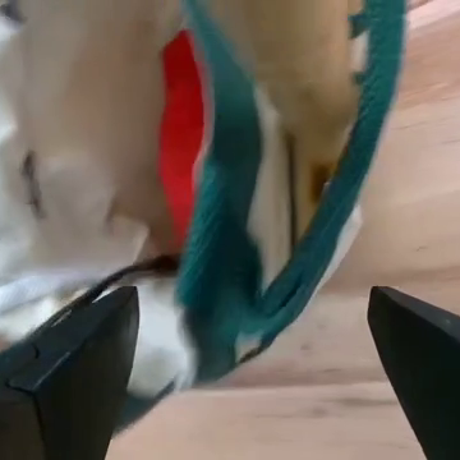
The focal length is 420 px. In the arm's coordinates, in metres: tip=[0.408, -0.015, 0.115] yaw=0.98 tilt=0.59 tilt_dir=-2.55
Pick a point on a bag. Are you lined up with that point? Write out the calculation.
Bag: at (128, 122)
Where the gripper would land: (370, 237)
Offset right in the image ≈ -0.105 m
Offset up in the image ≈ 0.057 m
Image right, in the arm's axes = (cos(yaw), sin(yaw)) = (cos(0.98), sin(0.98)) = (0.557, 0.830)
Image up, in the arm's axes = (-sin(yaw), cos(yaw)) = (-0.830, 0.557)
Move = offset right × image right + offset up × image up = -0.105 × (0.557, 0.830) + 0.057 × (-0.830, 0.557) = (-0.106, -0.055) m
New position = tip + move = (0.408, -0.015) + (-0.106, -0.055) = (0.302, -0.070) m
Distance to move = √((-0.106)² + (-0.055)²) = 0.119 m
Lined up (within 0.02 m)? 0.119 ≥ 0.02, so no
